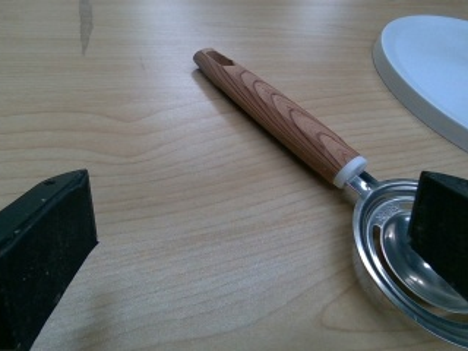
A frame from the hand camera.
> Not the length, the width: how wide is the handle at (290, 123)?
1.9 centimeters.
